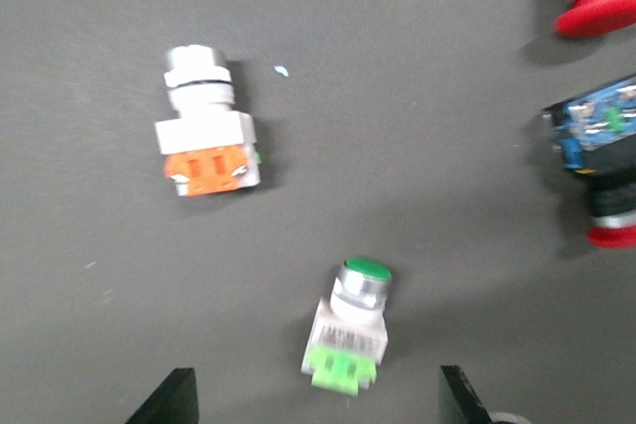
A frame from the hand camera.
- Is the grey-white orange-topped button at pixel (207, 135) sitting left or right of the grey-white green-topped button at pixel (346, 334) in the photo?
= left
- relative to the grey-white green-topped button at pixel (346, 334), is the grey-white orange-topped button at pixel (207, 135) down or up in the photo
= up
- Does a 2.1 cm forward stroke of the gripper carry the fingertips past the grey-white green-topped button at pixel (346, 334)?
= no
